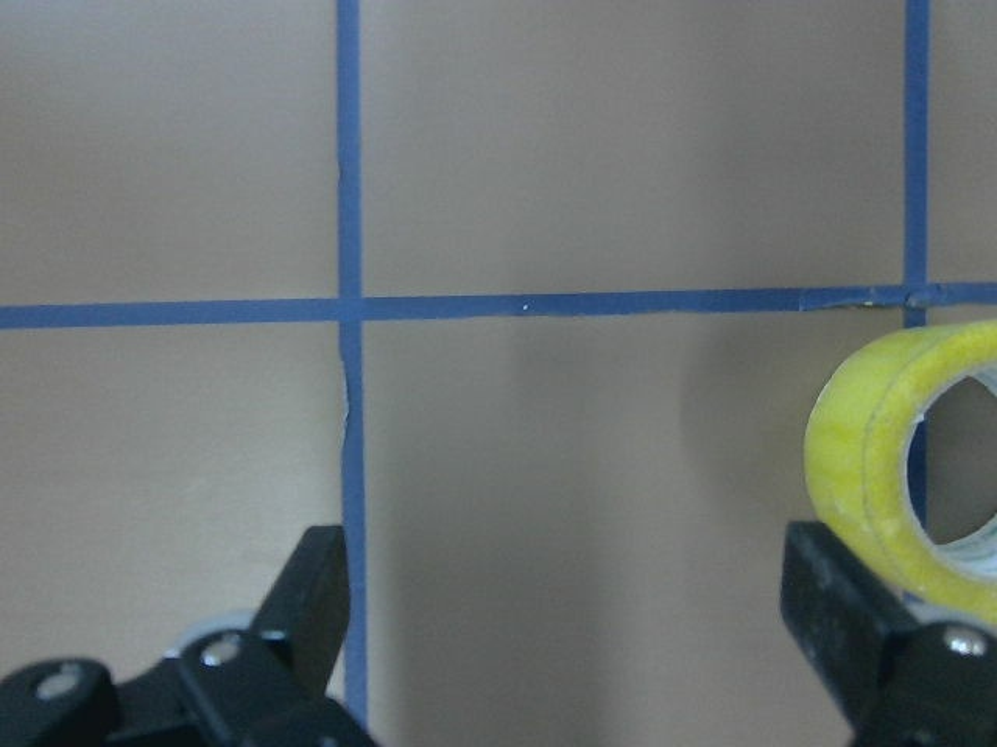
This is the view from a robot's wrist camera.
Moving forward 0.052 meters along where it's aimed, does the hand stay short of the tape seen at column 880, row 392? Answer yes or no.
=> Yes.
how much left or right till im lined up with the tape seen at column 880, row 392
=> Right by 12.4 centimeters.
